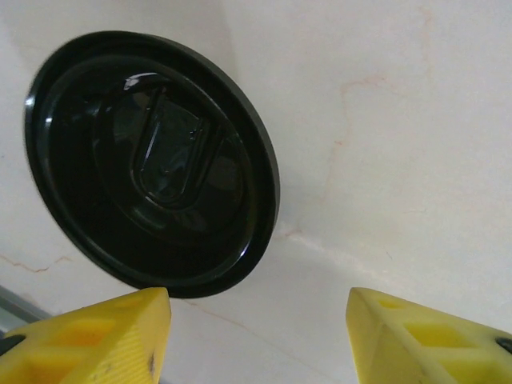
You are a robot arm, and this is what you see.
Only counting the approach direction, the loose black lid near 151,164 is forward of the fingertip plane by 0.04 m.
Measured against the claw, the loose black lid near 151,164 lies left.
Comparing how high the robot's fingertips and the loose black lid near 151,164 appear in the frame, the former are lower.
